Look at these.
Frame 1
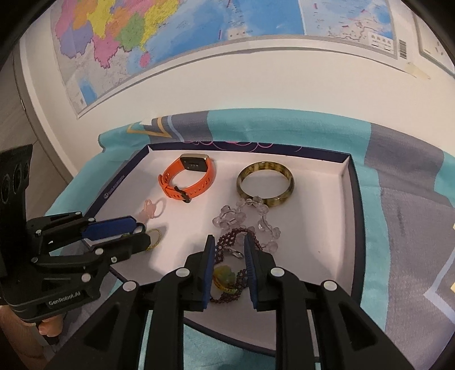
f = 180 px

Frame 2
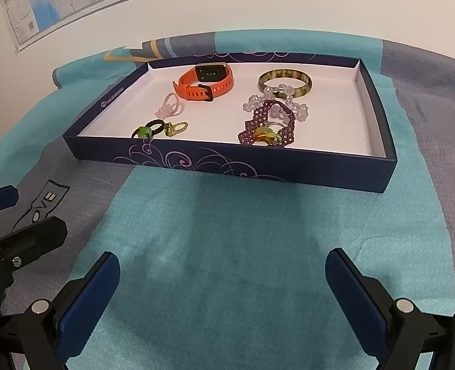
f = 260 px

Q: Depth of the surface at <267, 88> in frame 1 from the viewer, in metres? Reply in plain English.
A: It's about 0.211 metres away.
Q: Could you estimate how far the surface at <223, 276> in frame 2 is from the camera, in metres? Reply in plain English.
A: Roughly 0.137 metres from the viewpoint.
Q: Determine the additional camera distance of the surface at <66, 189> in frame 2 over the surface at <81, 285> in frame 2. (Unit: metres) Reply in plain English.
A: Around 0.134 metres, I think.
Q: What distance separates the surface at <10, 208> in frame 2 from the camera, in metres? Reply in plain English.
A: Around 0.204 metres.
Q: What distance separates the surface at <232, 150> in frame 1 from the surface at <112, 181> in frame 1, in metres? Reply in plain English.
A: Around 0.180 metres.
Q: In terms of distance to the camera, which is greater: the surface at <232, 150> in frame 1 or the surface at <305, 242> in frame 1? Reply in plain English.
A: The surface at <232, 150> in frame 1, it's more distant.
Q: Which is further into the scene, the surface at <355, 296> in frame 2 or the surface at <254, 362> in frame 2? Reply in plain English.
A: That would be the surface at <254, 362> in frame 2.
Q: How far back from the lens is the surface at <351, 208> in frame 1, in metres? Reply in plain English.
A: About 0.129 metres from the camera.
